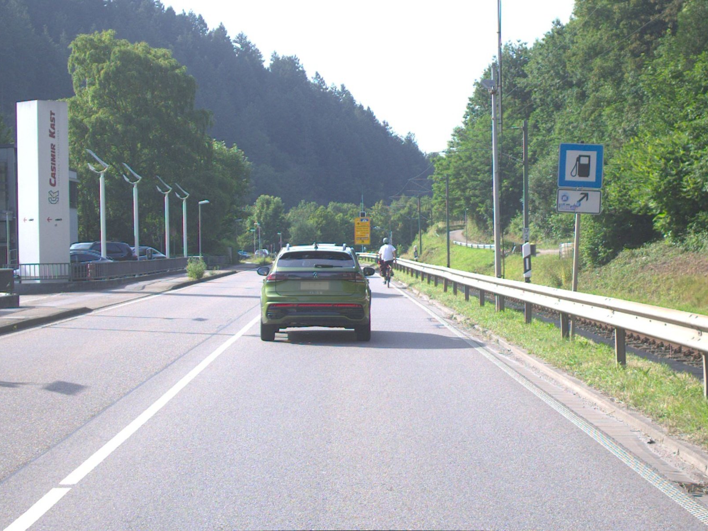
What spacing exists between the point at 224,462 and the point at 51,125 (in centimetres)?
3983

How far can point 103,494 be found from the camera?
30.1 ft

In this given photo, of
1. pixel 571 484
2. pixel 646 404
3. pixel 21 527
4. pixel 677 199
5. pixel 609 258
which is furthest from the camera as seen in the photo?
pixel 609 258

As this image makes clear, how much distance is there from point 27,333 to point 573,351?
34.2ft

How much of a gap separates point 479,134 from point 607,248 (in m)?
8.99

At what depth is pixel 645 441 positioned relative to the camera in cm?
1179

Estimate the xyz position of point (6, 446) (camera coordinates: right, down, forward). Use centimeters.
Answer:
(-261, 135, 1141)

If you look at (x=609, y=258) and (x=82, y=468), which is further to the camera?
(x=609, y=258)

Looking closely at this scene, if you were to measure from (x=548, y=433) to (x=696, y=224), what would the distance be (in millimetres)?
50390

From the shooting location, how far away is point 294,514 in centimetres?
858

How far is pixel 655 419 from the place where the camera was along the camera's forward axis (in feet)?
41.7

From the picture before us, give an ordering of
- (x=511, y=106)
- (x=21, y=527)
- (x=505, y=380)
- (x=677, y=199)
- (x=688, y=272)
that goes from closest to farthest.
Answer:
(x=21, y=527), (x=505, y=380), (x=511, y=106), (x=688, y=272), (x=677, y=199)

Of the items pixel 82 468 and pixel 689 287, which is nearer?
pixel 82 468

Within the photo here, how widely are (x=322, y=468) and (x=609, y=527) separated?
263 centimetres

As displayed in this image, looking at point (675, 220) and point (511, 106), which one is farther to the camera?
point (675, 220)

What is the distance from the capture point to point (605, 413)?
545 inches

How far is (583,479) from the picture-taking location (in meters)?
9.94

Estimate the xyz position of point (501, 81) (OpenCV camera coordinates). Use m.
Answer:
(2.83, -3.50, 29.05)

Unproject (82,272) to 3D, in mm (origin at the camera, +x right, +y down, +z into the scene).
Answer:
(-8901, 223, 49736)

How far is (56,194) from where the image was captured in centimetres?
4903

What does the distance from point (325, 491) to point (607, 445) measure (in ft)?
10.2

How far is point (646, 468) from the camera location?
1044 cm

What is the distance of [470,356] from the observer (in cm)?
2055
